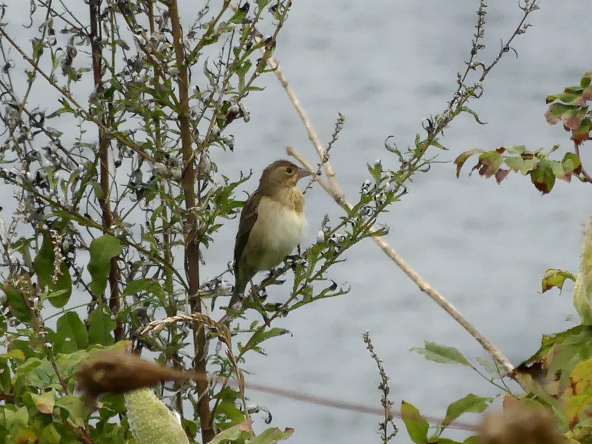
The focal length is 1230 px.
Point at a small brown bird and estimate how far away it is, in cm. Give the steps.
Position in the image: (269, 223)
Opposite edges: (231, 306), (293, 164)
Size in pixels = sqrt((293 - 231)**2 + (306 - 164)**2) = 155 px
Actual size ~ 16.0 cm
Distance = focal length * actual size / size in pixels = 1230 * 16.0 / 155 = 127.0 cm
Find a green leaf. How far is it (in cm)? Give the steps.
Position in the image: (49, 273)
Opposite edges: (43, 234), (62, 306)
Size in pixels = sqrt((62 - 43)**2 + (306 - 234)**2) = 74 px
Actual size ~ 5.6 cm
Distance = focal length * actual size / size in pixels = 1230 * 5.6 / 74 = 93.1 cm
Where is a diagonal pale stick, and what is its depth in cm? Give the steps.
Position in the image: (379, 242)
Opposite edges: (268, 62), (524, 387)
Size in pixels = sqrt((524 - 268)**2 + (387 - 62)**2) = 414 px
Actual size ~ 33.8 cm
Distance = focal length * actual size / size in pixels = 1230 * 33.8 / 414 = 100.4 cm
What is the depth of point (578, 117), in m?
0.846
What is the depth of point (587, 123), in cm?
84.6
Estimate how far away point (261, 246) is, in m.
1.248
